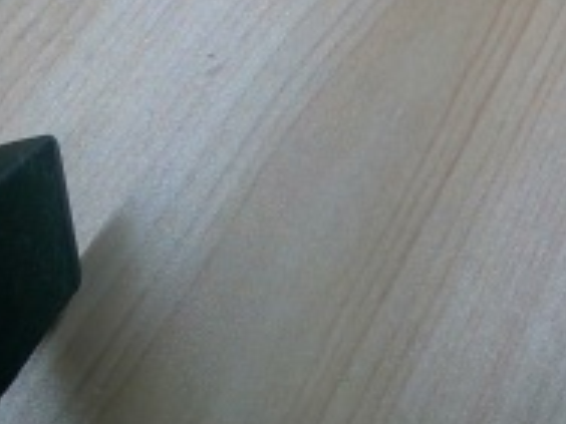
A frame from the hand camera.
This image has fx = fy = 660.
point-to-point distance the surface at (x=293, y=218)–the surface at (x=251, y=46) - 0.031 m
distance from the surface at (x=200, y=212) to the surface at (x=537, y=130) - 0.054 m
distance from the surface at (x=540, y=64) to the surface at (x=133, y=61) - 0.068 m
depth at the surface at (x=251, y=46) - 0.110 m
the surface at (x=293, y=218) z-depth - 0.099 m
